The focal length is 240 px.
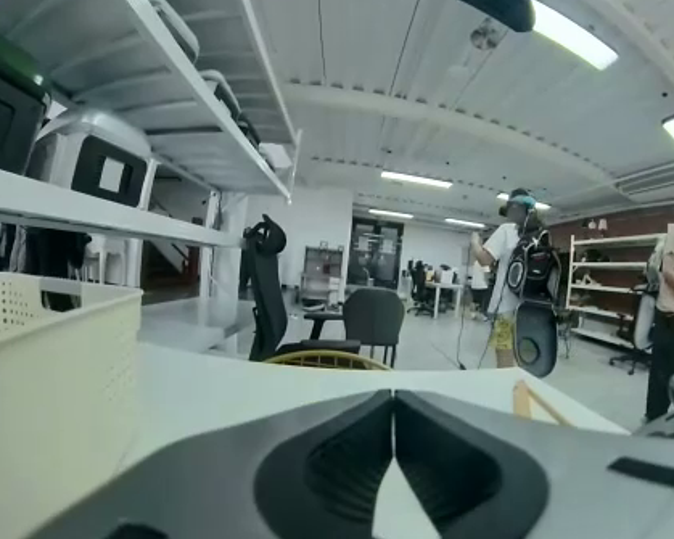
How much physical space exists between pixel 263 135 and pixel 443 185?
3.030 metres

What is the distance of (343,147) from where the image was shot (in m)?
3.769

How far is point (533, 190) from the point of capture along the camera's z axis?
11.689ft

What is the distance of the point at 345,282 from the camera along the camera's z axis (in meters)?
5.097

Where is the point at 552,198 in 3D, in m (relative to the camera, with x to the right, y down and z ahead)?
(4.079, -1.437, 3.425)

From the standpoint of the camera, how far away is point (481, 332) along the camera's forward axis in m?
3.576

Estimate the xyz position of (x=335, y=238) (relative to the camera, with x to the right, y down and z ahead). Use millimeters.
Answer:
(-43, -640, 5119)

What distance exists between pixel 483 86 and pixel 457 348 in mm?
3075

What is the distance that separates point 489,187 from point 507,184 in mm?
379

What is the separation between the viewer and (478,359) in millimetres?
2373

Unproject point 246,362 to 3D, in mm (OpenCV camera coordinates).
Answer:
(-165, 164, 422)

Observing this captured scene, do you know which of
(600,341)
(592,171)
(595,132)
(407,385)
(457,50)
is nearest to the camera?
(407,385)

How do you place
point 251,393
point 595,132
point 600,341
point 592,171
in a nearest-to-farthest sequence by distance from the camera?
1. point 251,393
2. point 595,132
3. point 592,171
4. point 600,341

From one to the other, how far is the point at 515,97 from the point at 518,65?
47.4 cm

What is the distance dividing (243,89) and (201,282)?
4.686ft

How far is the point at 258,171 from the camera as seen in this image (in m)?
1.298

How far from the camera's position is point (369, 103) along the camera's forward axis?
238.0 cm

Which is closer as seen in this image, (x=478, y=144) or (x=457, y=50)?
(x=457, y=50)

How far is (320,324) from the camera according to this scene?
1506 millimetres

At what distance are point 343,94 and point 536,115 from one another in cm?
220.6

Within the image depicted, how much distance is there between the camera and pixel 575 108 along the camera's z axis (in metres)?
1.496

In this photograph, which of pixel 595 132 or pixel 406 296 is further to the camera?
pixel 406 296

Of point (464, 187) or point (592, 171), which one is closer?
point (592, 171)
